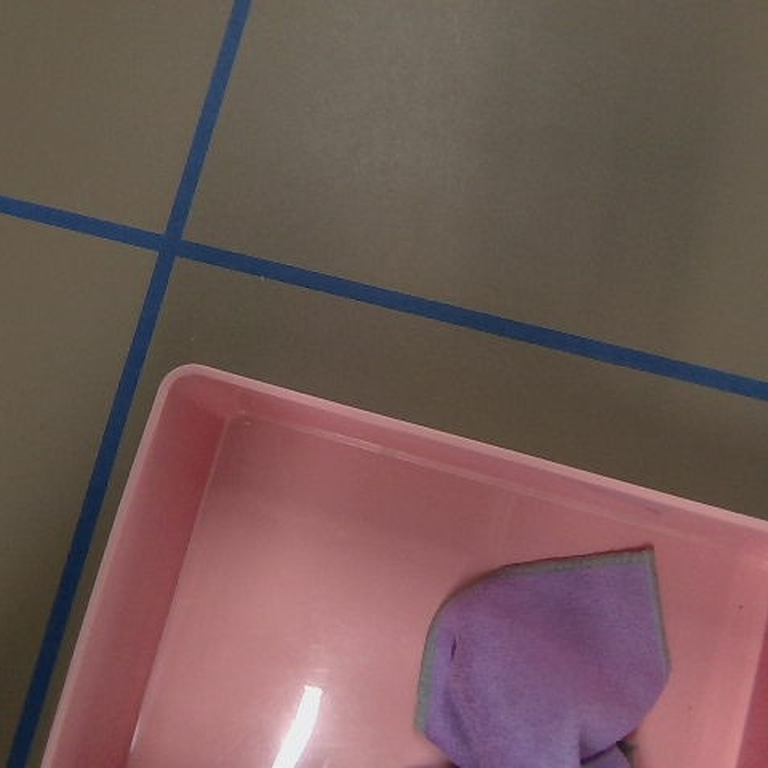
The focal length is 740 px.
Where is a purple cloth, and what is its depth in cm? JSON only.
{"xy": [546, 656], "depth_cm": 35.3}
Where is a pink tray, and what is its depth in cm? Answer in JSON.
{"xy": [293, 535], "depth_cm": 39.3}
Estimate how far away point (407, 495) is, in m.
0.393
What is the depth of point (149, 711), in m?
0.385
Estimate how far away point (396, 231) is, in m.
0.415
